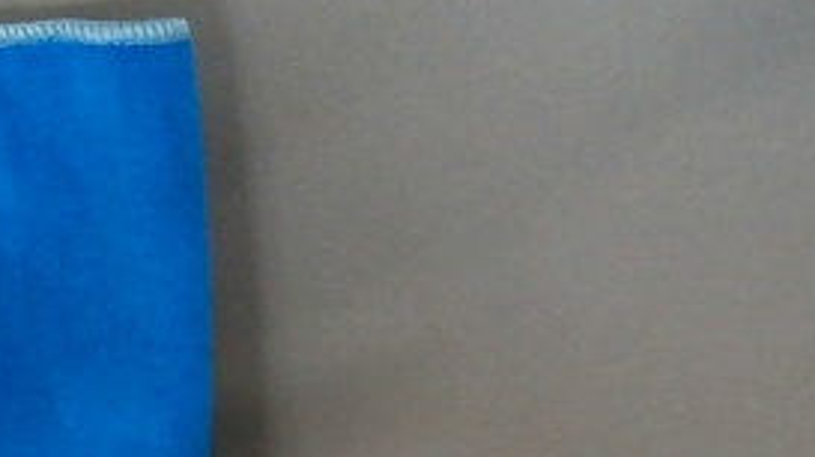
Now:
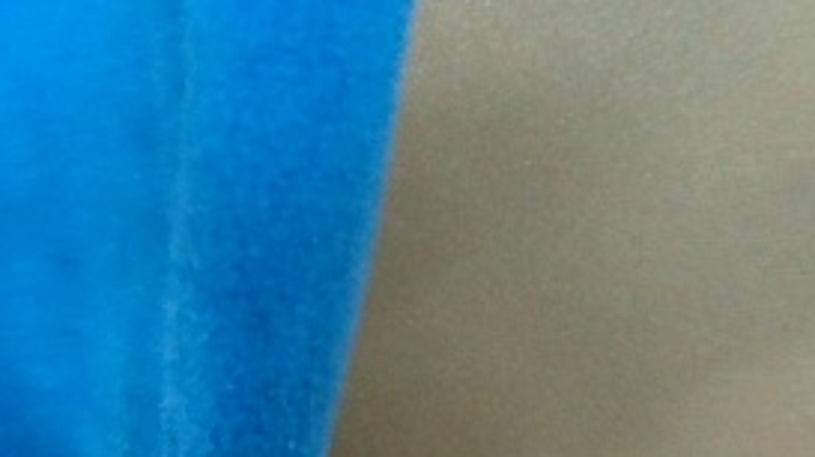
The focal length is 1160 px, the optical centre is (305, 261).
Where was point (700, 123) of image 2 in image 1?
[370, 155]
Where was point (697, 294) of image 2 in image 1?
[373, 271]
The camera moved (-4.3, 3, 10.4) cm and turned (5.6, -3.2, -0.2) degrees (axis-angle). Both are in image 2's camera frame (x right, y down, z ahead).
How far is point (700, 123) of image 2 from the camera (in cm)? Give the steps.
Same point in image 1: (370, 155)
Lens distortion: small
With the camera's turn undone = (370, 155) rotated by (-5.6, 3.2, 0.2) degrees = (435, 269)
Parallax in x = 435 - 700 = -265 px
Pixels from centre = 435 - 305 = 130 px
Depth = (focal length * move right - pixels from centre * move ahead) / parallax = (1160 * (-4.3) - 130 * 10.4) / (-265) = (-4988 - 1352) / (-265) = -6340 / (-265) = 23.9 cm
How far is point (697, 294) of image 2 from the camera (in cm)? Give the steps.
Same point in image 1: (373, 271)
Lens distortion: small
With the camera's turn undone = (373, 271) rotated by (-5.6, 3.2, 0.2) degrees = (439, 386)
Parallax in x = 439 - 697 = -258 px
Pixels from centre = 439 - 305 = 134 px
Depth = (focal length * move right - pixels from centre * move ahead) / parallax = (1160 * (-4.3) - 134 * 10.4) / (-258) = (-4988 - 1393.6) / (-258) = -6381.6 / (-258) = 24.7 cm
